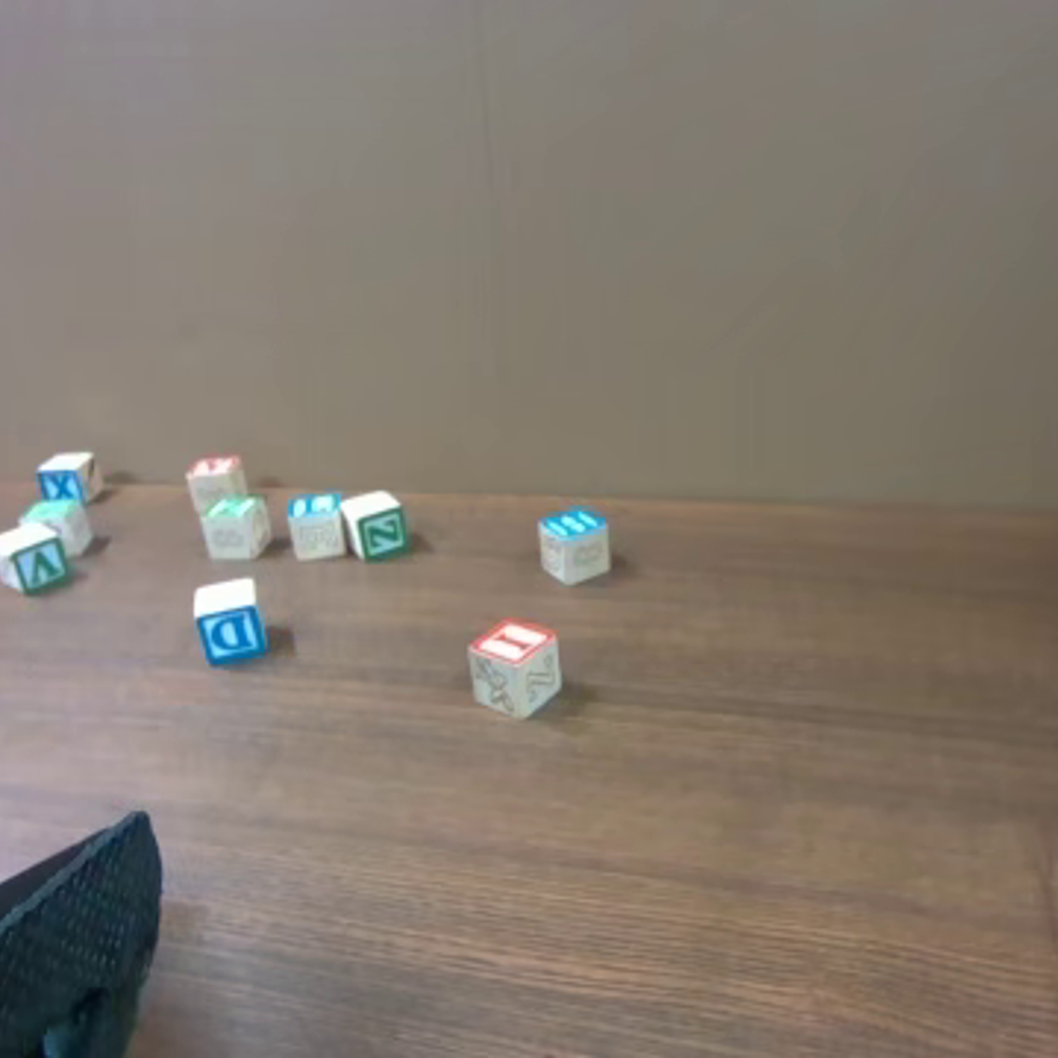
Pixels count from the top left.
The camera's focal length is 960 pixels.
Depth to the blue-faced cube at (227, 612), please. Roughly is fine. The blue-faced cube at (227, 612) sits about 48 centimetres away.
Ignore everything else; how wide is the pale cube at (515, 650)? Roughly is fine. That'd be about 4 centimetres.
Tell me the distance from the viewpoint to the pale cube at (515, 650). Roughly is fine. About 43 centimetres.
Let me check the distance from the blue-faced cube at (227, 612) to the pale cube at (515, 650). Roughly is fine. Around 16 centimetres, point to point.
